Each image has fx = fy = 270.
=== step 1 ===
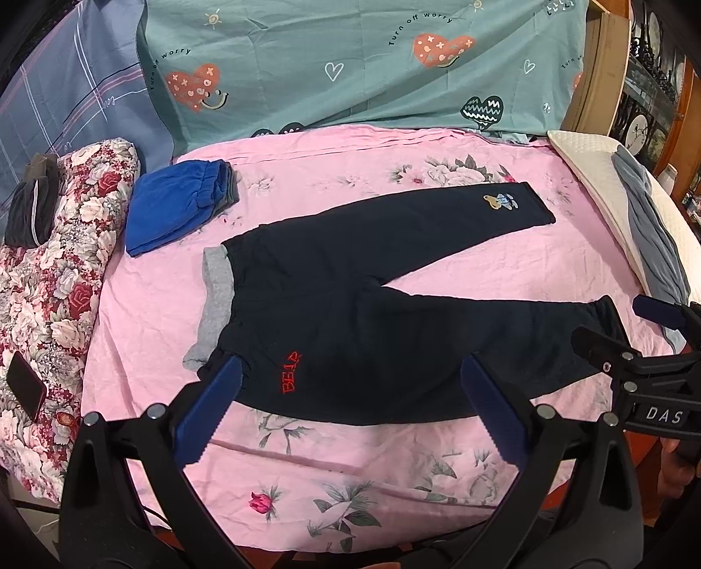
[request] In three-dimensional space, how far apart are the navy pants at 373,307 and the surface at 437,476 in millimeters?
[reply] 220
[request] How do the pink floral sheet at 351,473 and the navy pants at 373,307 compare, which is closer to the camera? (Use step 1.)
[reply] pink floral sheet
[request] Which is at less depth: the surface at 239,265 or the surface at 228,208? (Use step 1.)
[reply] surface at 239,265
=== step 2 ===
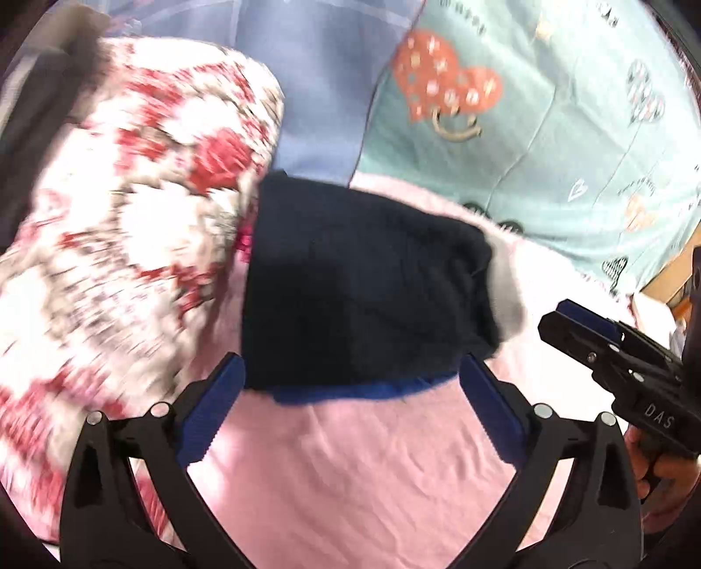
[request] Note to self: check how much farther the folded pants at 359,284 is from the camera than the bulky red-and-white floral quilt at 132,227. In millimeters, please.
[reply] 80
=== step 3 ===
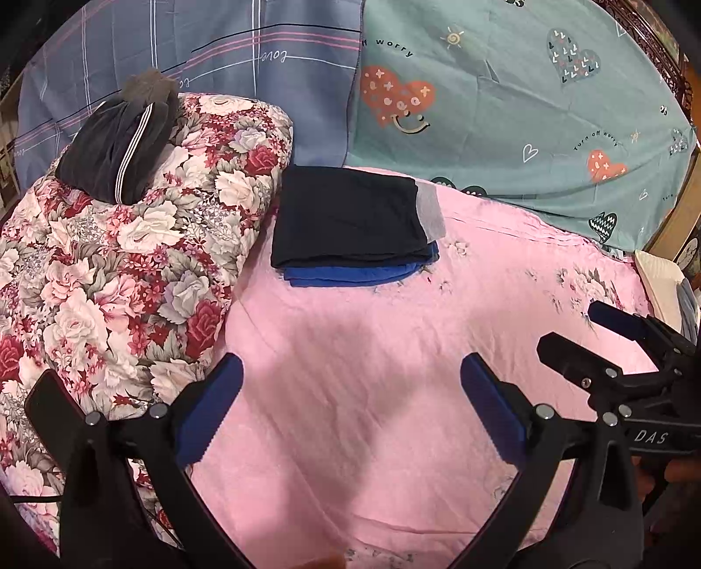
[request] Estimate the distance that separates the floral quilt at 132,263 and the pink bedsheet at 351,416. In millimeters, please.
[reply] 308
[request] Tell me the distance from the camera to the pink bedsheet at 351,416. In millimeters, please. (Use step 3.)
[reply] 288
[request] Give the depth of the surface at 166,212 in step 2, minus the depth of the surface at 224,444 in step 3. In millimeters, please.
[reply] -104
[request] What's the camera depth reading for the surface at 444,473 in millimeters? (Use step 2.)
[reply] 204
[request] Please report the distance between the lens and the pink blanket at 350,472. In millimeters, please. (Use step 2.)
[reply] 188
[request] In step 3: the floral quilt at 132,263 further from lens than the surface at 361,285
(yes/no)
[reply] No
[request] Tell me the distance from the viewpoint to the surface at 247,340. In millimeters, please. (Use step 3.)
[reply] 325
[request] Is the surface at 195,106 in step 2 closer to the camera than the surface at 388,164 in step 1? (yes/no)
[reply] Yes
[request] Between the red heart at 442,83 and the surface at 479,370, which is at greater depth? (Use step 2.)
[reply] red heart at 442,83
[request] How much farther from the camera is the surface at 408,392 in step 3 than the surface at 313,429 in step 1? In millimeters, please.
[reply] 57
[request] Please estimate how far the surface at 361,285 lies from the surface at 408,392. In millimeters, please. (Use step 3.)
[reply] 168
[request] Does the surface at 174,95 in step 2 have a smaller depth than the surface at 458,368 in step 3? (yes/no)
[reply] Yes
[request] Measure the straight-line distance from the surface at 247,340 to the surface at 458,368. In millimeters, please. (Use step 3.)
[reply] 285
